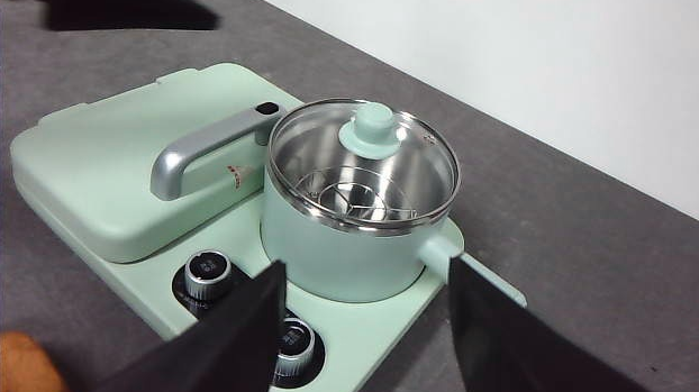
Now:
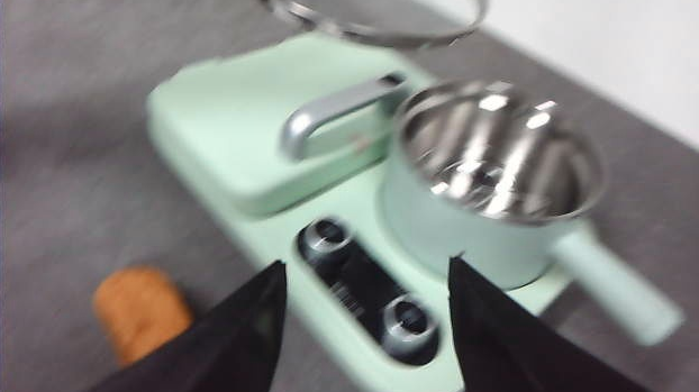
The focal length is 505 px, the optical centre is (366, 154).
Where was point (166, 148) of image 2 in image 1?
[29, 201]
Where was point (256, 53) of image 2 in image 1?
[125, 94]
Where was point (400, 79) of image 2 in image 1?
[274, 107]
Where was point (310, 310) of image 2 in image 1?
hidden
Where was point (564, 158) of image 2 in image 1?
[428, 165]
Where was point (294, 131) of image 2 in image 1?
[166, 169]
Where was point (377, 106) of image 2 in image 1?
[253, 136]
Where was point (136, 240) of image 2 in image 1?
[2, 302]
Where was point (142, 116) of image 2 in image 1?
[6, 170]
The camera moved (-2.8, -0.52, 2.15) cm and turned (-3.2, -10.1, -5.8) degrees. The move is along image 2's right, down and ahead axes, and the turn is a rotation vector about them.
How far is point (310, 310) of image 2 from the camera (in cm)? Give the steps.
Match in image 1: hidden, so can't triangulate
Estimated depth ≈ 35.1 cm
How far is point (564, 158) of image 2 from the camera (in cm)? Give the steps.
Match in image 1: (428, 165)
Lens distortion: small
With the camera's turn undone = (428, 165) rotated by (3.2, 10.1, 5.8) degrees = (521, 148)
Shift in x = 521 − 564 = -43 px
Pixels from centre = 521 − 366 = 155 px
Depth = (focal length × move right − pixels from centre × move ahead) ÷ shift = (505 × (-2.8) − 155 × 2.15) ÷ (-43) = (-1414 − 333.25) ÷ (-43) = -1747.25 ÷ (-43) = 40.6 cm
